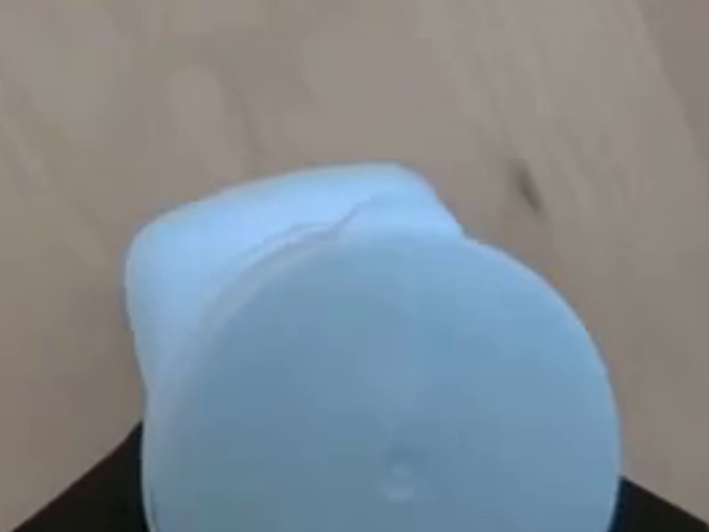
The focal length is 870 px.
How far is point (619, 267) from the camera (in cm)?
16.2
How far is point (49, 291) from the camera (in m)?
0.160
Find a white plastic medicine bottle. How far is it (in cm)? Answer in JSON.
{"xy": [374, 468], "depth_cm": 7.1}
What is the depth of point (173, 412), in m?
0.072
